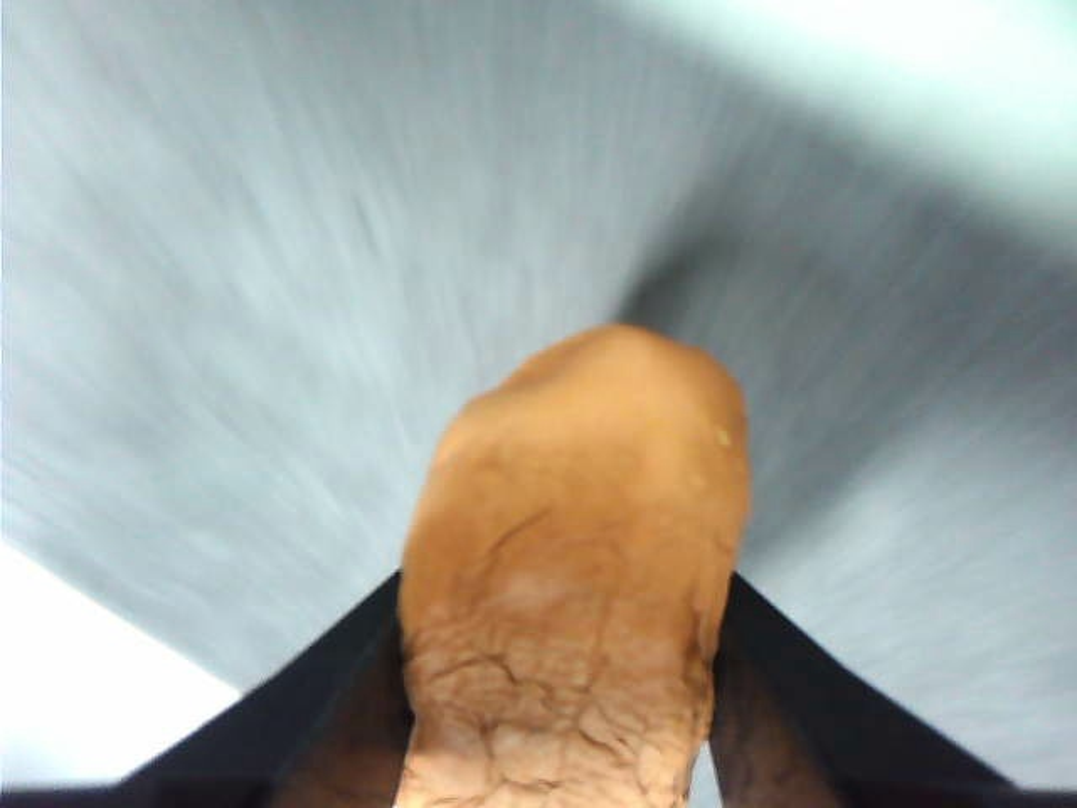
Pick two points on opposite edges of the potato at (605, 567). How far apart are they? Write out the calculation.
Physical size ≈ 4.2 cm
Endpoints: (403, 564), (733, 570)
Apparent size = √((733 - 403)² + (570 - 564)²) = 330 px
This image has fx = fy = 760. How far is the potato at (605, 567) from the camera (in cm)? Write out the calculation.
Depth = focal length × physical size / apparent size = 760 × 4.2 / 330 = 9.7 cm
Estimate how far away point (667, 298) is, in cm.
15.6
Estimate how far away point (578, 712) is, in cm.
8.6
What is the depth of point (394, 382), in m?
0.18
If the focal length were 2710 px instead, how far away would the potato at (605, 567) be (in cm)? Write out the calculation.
Depth = focal length × physical size / apparent size = 2710 × 4.2 / 330 = 34.5 cm
